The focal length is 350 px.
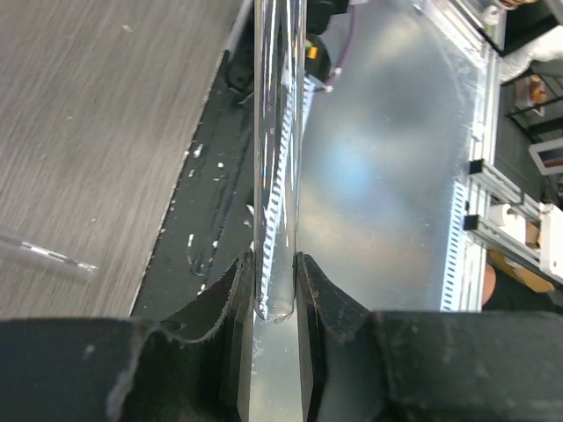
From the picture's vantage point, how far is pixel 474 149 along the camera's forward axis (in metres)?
0.694

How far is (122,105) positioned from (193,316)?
0.314 metres

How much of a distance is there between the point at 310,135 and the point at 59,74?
0.283 metres

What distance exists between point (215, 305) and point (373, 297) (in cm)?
44.2

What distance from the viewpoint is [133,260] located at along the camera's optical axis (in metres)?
0.321

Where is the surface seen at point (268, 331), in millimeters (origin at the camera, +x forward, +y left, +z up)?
(391, 15, -134)

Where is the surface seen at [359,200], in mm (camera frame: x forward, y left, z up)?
(494, -110, 18)

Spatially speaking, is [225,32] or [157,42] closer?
[157,42]

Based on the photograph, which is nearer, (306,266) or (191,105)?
(306,266)

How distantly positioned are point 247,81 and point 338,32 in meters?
0.200

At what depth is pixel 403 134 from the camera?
0.569 metres

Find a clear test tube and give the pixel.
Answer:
[277, 132]

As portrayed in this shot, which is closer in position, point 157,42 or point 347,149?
point 157,42

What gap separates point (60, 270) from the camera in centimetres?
28.8

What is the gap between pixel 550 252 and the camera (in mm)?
740

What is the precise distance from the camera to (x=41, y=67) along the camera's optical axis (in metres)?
0.296

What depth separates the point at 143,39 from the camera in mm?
347

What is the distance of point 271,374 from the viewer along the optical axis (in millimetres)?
387
